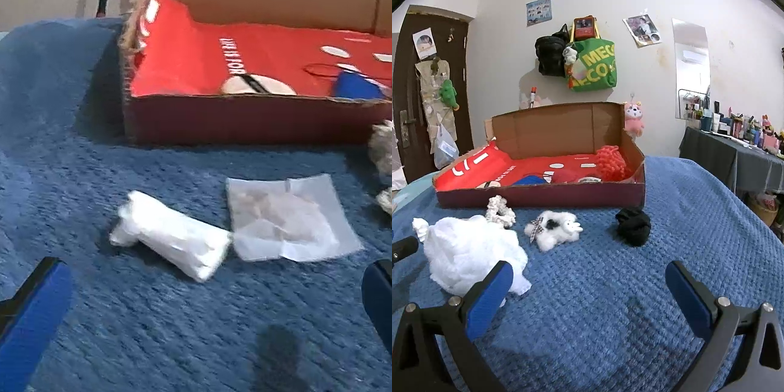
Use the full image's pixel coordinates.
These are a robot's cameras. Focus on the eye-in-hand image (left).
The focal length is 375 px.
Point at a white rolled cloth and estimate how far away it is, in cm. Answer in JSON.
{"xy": [170, 236], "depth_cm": 15.0}
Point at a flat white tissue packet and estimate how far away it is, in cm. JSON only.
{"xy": [285, 220], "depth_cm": 16.9}
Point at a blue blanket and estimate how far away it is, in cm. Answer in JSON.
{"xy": [158, 378], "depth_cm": 11.4}
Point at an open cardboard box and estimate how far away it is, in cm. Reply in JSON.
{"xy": [340, 130], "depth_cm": 22.2}
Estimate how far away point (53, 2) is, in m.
1.263
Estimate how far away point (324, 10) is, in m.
0.428
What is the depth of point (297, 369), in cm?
11.9
